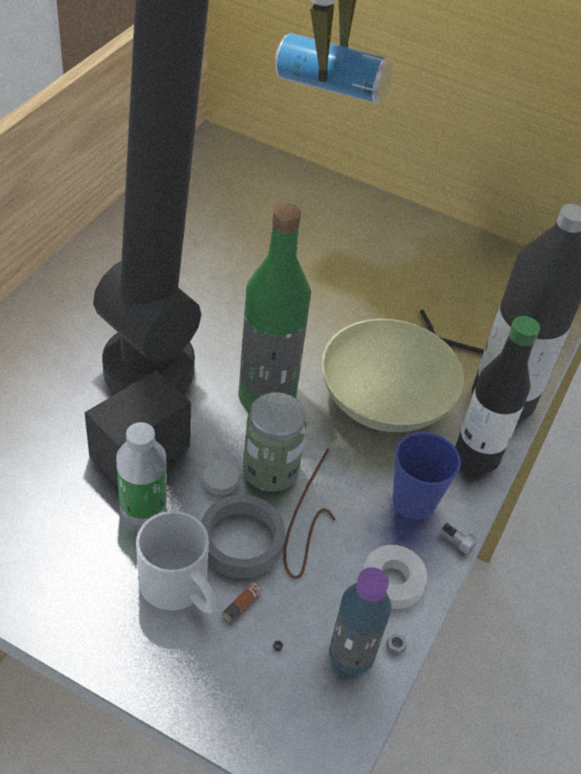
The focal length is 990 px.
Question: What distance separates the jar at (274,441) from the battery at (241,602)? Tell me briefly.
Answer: Roughly 18.0 centimeters.

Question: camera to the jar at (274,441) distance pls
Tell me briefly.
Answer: Its depth is about 111.2 centimeters.

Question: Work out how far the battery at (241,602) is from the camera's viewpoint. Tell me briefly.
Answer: Roughly 106.7 centimeters from the viewpoint.

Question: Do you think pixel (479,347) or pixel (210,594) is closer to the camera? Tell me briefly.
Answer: Pixel (210,594) is in front.

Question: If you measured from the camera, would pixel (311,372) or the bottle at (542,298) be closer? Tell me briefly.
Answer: The bottle at (542,298) is nearer the lens.

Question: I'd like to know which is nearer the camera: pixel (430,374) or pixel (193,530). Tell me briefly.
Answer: I'd say pixel (193,530).

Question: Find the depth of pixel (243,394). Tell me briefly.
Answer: 125.1 centimeters.

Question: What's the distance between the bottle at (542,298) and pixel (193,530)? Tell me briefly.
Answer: Roughly 47.4 centimeters in a straight line.

